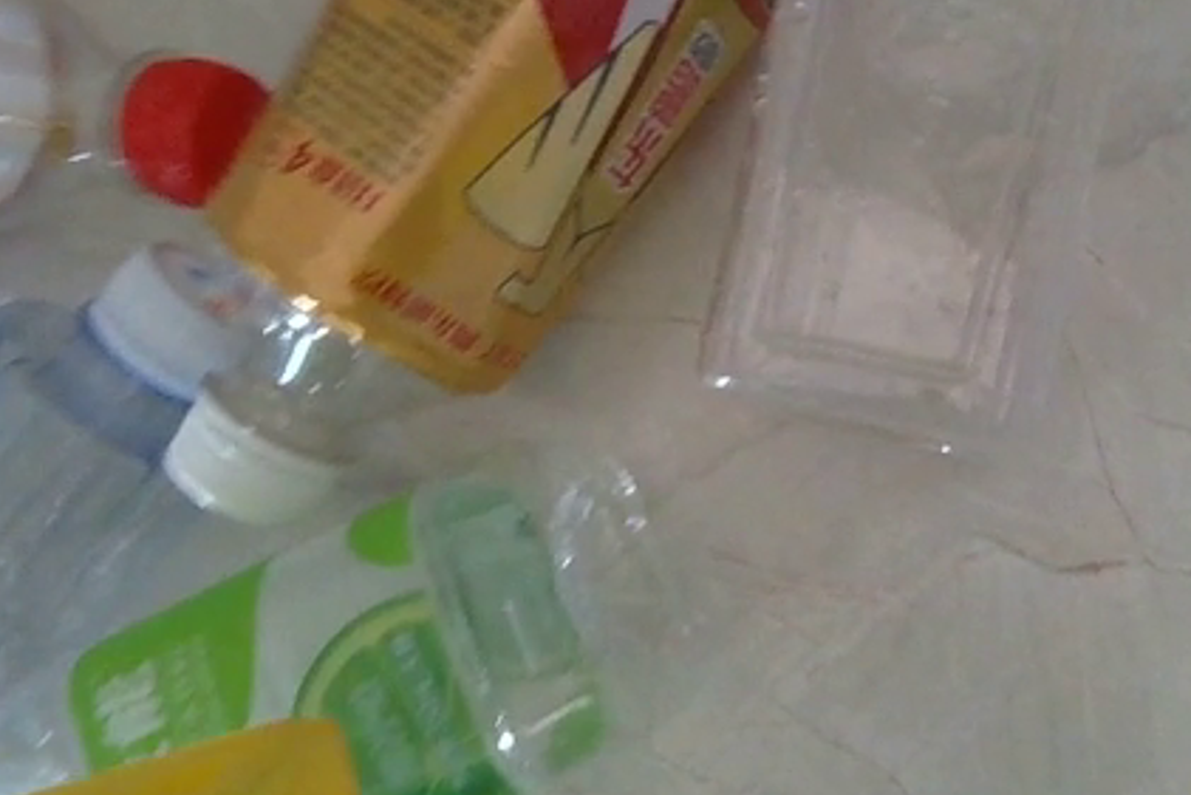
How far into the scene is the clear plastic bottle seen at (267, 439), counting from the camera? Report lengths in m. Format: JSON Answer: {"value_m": 0.208}
